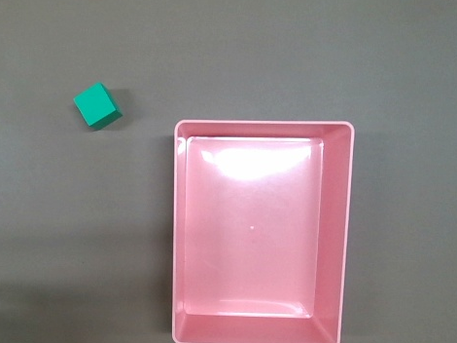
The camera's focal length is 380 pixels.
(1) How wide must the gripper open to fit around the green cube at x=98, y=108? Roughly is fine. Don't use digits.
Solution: five centimetres
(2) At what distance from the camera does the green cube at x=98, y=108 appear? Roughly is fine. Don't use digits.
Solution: fifty-seven centimetres
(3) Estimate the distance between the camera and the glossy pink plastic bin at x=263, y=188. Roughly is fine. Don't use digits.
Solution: sixty-one centimetres
